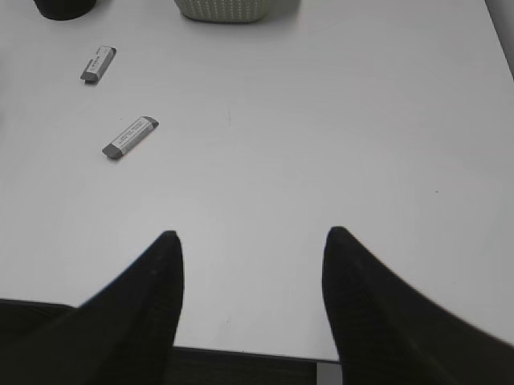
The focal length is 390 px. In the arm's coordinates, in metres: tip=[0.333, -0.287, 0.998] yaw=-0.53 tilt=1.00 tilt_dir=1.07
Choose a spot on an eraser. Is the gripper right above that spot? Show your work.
Eraser: pixel (145, 124)
Where the gripper would land: (264, 365)
Offset right in the image ~ -0.117 m
Offset up in the image ~ 0.229 m
Image right, in the arm's axes = (cos(yaw), sin(yaw)) = (cos(-0.53), sin(-0.53)) = (0.863, -0.506)
Image up, in the arm's axes = (-sin(yaw), cos(yaw)) = (0.506, 0.863)
Move = offset right * image right + offset up * image up = -0.117 * (0.863, -0.506) + 0.229 * (0.506, 0.863) = (0.015, 0.257) m
New position = tip + move = (0.333, -0.287) + (0.015, 0.257) = (0.348, -0.030) m
Distance to move = sqrt(0.015**2 + 0.257**2) = 0.257 m
Lined up (within 0.02 m)? 0.257 >= 0.02, so no
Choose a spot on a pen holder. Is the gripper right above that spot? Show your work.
Pen holder: pixel (214, 11)
Where the gripper would land: (264, 365)
Offset right in the image ~ -0.049 m
Offset up in the image ~ 0.400 m
Image right, in the arm's axes = (cos(yaw), sin(yaw)) = (cos(-0.53), sin(-0.53)) = (0.863, -0.506)
Image up, in the arm's axes = (-sin(yaw), cos(yaw)) = (0.506, 0.863)
Move = offset right * image right + offset up * image up = -0.049 * (0.863, -0.506) + 0.400 * (0.506, 0.863) = (0.160, 0.370) m
New position = tip + move = (0.333, -0.287) + (0.160, 0.370) = (0.493, 0.083) m
Distance to move = sqrt(0.160**2 + 0.370**2) = 0.403 m
Lined up (within 0.02 m)? 0.403 >= 0.02, so no
